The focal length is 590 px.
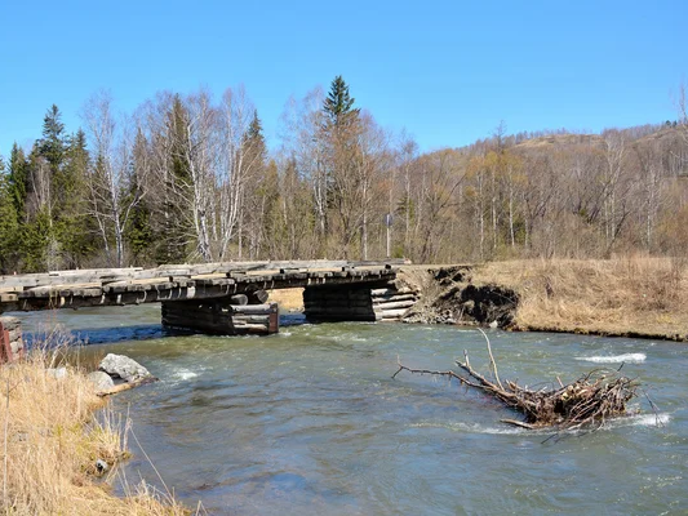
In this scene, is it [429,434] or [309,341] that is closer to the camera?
[429,434]

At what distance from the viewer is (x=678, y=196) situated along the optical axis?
4901 centimetres

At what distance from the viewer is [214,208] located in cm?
3591

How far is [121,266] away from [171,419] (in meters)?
30.8

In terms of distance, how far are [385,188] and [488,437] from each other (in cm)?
3239

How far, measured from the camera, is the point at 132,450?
8.03 metres

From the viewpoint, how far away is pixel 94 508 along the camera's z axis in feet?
17.9

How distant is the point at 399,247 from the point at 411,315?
14222 mm

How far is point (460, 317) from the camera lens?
2252 cm

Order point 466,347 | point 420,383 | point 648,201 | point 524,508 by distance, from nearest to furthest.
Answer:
point 524,508, point 420,383, point 466,347, point 648,201

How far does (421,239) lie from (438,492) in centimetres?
3062

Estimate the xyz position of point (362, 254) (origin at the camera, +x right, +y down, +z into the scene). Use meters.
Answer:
(1.13, -0.20, 37.19)

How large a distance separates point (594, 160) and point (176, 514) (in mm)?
56340

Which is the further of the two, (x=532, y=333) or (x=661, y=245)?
(x=661, y=245)

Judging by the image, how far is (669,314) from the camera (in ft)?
62.2

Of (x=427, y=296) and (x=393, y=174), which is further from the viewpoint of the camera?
(x=393, y=174)

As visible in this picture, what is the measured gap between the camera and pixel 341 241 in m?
36.8

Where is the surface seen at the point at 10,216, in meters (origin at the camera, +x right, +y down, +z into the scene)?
(-29.10, -3.67, 51.35)

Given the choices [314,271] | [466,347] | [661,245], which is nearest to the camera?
[466,347]

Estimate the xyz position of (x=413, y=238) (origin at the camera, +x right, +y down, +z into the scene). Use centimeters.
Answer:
(436, -126, 3735)

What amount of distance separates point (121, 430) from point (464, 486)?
5.15 meters

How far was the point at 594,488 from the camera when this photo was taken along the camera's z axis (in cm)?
673

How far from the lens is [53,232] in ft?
151
